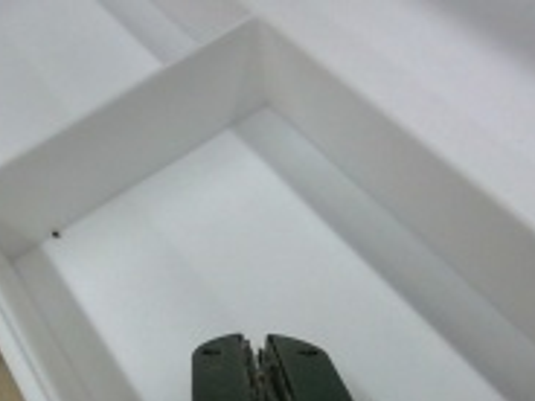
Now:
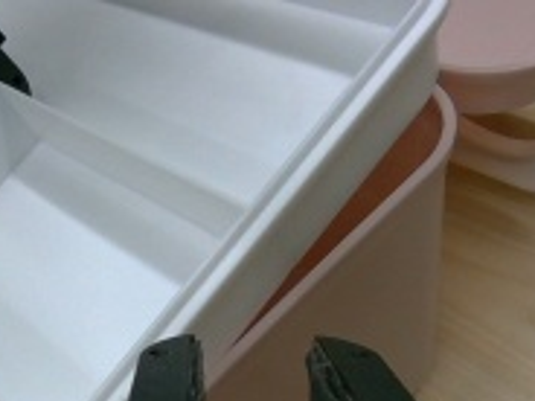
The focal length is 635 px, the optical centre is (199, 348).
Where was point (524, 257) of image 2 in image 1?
out of view
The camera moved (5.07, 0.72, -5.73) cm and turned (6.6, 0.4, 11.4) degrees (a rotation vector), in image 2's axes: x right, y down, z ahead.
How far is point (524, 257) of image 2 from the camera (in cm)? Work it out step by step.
Same point in image 1: out of view, so can't triangulate
Estimated depth ~ 27.3 cm
